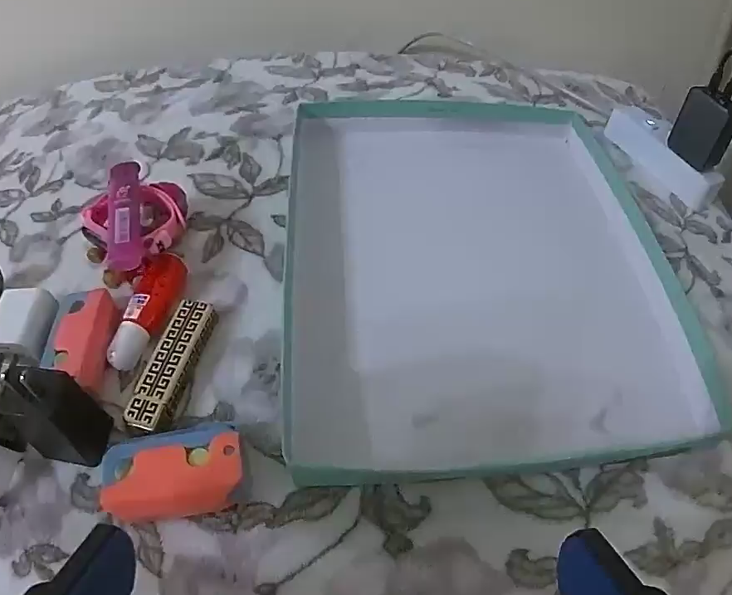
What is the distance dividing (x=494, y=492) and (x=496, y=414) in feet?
0.134

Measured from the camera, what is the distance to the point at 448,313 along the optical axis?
286 millimetres

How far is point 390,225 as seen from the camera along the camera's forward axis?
0.333 meters

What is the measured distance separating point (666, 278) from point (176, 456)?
297mm

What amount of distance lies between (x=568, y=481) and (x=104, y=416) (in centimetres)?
23.7

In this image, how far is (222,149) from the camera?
395 millimetres

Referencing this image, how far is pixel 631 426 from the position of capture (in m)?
0.241

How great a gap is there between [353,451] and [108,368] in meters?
0.149

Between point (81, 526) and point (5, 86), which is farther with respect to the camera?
point (5, 86)

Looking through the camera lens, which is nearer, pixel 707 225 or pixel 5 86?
pixel 707 225

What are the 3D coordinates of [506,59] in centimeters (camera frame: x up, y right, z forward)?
(28.9, 16.7, 54.8)

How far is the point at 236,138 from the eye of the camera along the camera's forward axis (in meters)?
0.405

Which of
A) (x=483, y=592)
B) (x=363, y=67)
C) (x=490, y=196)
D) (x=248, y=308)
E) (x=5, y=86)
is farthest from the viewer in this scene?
(x=5, y=86)

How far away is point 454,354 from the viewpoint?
0.268 metres

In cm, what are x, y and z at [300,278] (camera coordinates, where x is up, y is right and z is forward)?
(1.2, -3.9, 30.2)

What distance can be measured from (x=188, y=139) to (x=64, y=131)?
168 millimetres

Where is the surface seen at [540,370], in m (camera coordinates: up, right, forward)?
(-0.037, 0.095, 0.263)

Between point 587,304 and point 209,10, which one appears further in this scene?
point 209,10

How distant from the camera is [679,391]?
256 mm

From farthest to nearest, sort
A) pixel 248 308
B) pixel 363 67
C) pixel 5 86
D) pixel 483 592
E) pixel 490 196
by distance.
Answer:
pixel 5 86 → pixel 363 67 → pixel 490 196 → pixel 248 308 → pixel 483 592

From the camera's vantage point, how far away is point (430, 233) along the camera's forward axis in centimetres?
32.8

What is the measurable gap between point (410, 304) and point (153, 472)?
0.538 feet

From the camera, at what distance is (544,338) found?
0.908 ft
